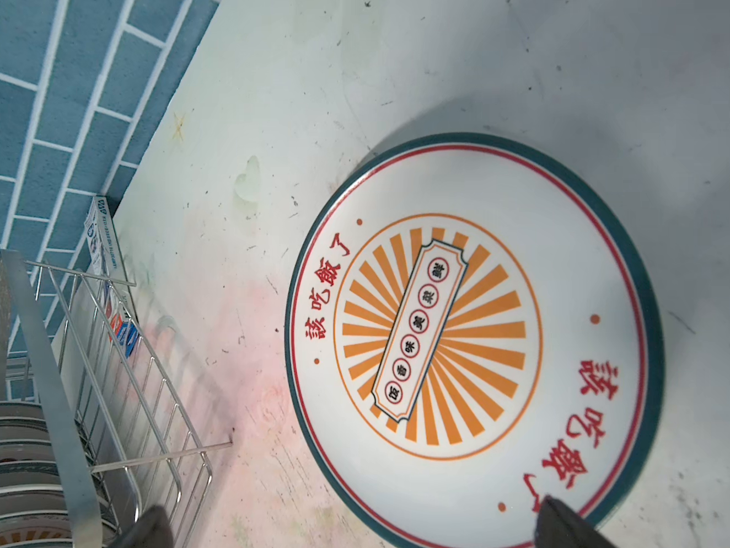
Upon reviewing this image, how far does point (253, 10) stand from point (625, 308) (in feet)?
1.029

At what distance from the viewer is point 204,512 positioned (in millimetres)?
311

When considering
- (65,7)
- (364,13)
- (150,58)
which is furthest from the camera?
(150,58)

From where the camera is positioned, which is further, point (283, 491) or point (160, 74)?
point (160, 74)

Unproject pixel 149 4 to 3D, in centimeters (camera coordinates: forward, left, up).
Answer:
(34.2, 19.0, 22.0)

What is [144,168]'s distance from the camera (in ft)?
1.367

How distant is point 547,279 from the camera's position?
14.6cm

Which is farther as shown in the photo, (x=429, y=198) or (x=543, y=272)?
(x=429, y=198)

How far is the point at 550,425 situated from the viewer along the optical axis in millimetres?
141

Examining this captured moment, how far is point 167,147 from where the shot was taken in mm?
381

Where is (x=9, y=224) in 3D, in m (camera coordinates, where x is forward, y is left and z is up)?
(0.456, 0.448, 0.057)

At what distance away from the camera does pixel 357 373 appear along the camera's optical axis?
200mm

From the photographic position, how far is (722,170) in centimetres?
12.9

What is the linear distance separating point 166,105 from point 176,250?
166 mm

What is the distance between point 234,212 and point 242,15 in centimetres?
14.5

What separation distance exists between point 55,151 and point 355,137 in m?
0.384

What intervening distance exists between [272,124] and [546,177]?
7.90 inches

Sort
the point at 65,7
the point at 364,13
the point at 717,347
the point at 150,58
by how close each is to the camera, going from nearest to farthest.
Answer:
1. the point at 717,347
2. the point at 364,13
3. the point at 65,7
4. the point at 150,58

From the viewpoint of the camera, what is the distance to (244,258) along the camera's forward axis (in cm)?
29.0

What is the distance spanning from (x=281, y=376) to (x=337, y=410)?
68 millimetres

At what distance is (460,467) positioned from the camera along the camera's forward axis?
0.160 m

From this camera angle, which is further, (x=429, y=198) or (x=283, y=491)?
(x=283, y=491)

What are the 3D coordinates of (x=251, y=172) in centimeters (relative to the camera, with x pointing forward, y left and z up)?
(29.0, 8.8, 7.1)
